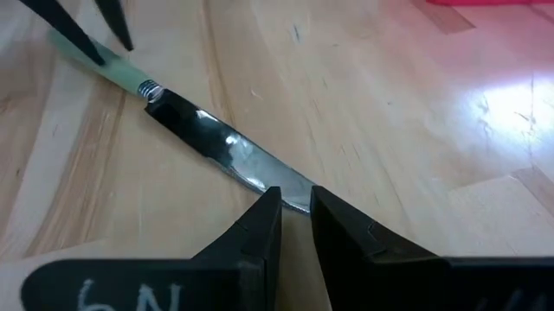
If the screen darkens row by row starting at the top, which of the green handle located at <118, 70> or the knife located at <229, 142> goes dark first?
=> the green handle
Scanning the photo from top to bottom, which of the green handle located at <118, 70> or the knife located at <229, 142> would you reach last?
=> the knife
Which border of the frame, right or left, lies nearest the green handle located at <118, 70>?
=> left
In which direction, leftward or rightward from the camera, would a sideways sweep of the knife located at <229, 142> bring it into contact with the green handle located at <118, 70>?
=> leftward
